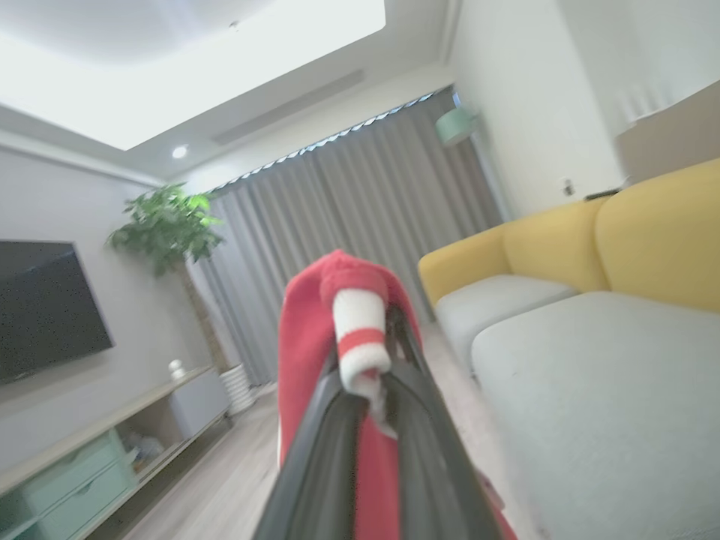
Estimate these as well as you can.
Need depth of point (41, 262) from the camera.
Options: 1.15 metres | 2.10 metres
2.10 metres
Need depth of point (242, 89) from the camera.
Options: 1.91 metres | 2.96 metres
2.96 metres
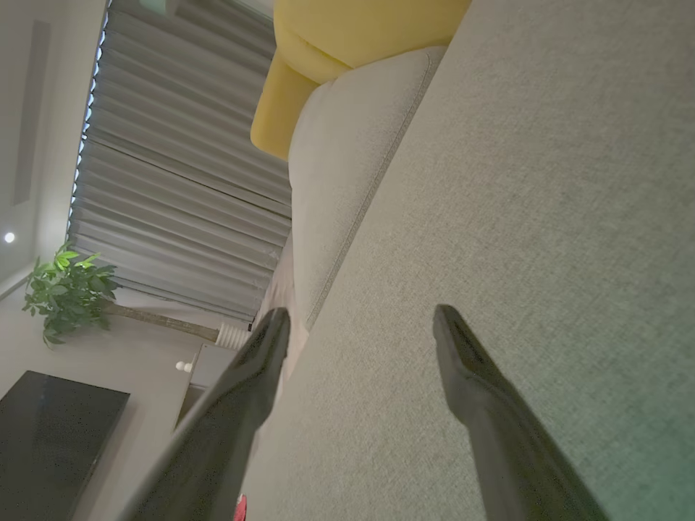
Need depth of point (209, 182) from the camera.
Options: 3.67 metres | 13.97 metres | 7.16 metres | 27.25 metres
3.67 metres
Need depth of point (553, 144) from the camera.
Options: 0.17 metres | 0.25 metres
0.17 metres
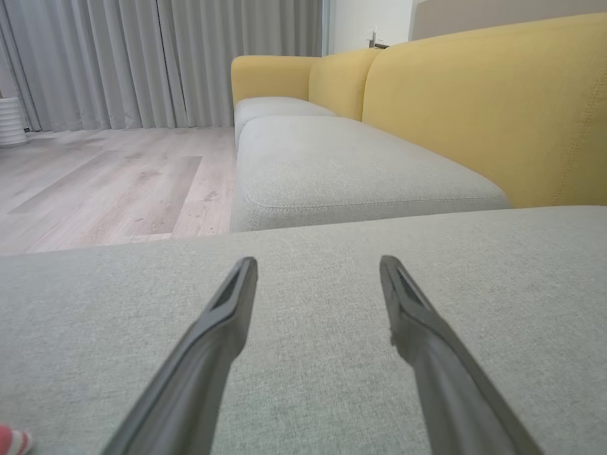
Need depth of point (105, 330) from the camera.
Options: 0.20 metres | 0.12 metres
0.20 metres
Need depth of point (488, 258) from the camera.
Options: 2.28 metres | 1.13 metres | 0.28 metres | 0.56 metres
0.28 metres
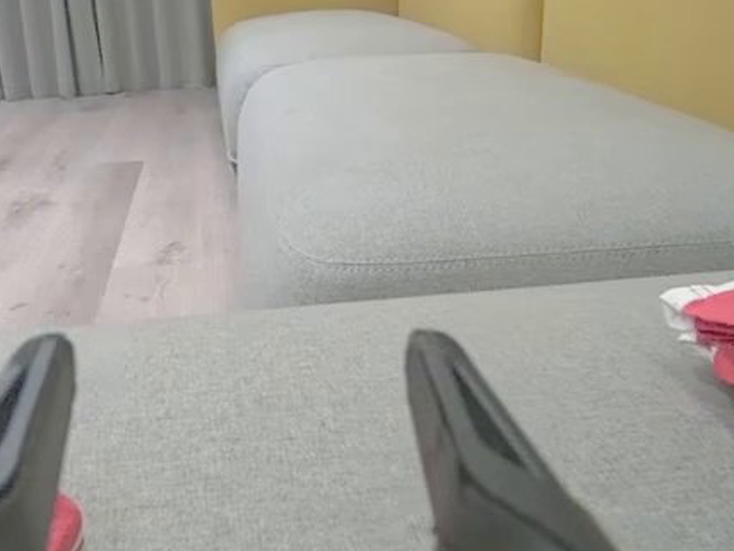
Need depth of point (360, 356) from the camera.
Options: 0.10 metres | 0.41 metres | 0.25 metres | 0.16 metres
0.41 metres
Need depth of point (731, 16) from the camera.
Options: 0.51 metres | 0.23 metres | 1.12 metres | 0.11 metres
1.12 metres
